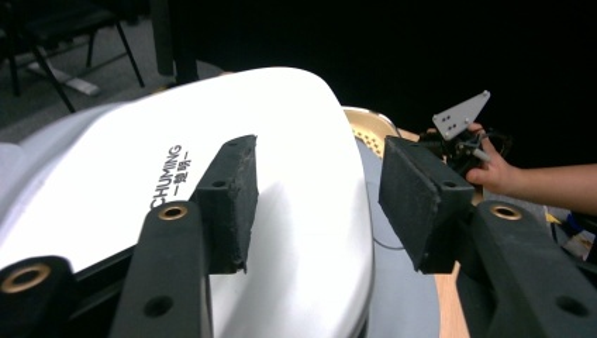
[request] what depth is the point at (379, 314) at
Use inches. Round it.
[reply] It's roughly 5 inches from the lens.
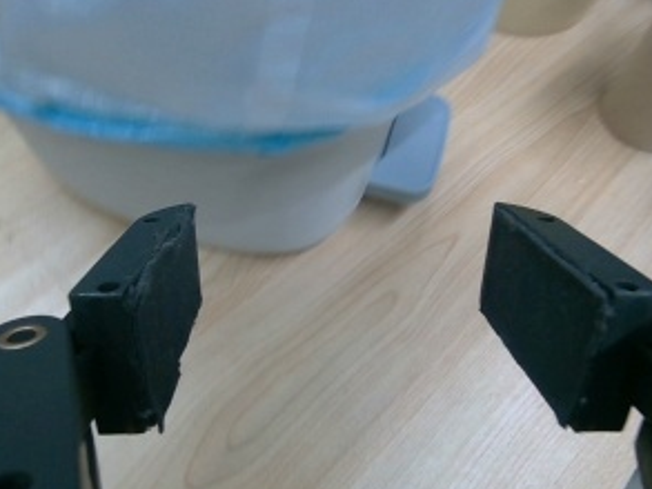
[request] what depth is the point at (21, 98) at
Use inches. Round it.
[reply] It's roughly 5 inches from the lens.
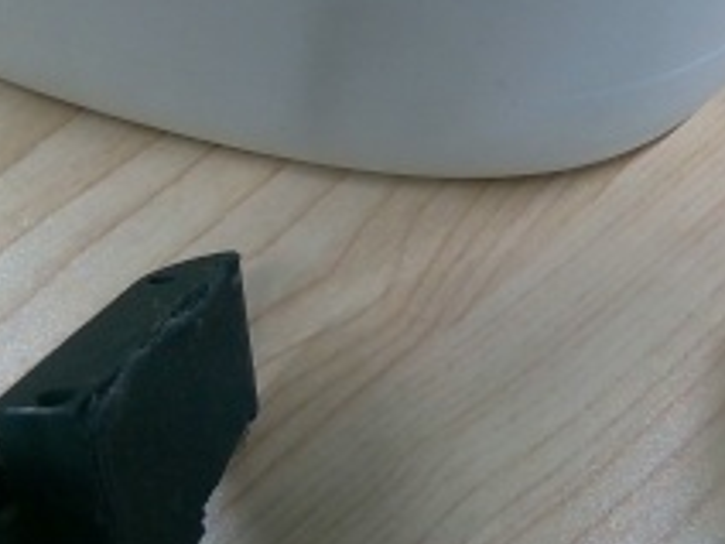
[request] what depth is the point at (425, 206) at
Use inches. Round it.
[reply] It's roughly 5 inches from the lens.
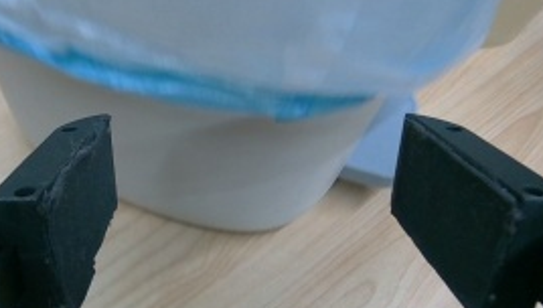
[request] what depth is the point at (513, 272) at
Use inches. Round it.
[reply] It's roughly 3 inches from the lens.
